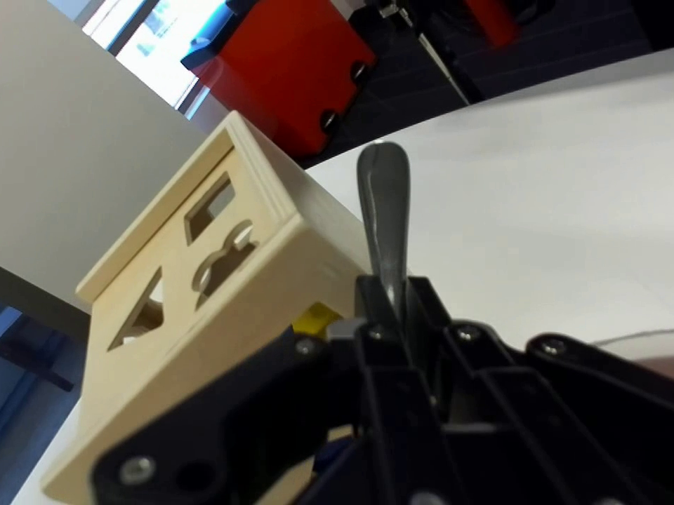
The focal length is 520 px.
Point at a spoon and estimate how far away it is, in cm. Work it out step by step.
Pixel: (387, 203)
Edge pixels: (365, 230), (408, 230)
Span in the image = 408 − 365 = 43 px
Physical span ≈ 1.4 cm
Depth = focal length × physical span / span in the image = 520 × 1.4 / 43 = 16.9 cm
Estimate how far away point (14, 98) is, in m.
1.380
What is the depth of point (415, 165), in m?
0.368
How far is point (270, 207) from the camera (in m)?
0.177
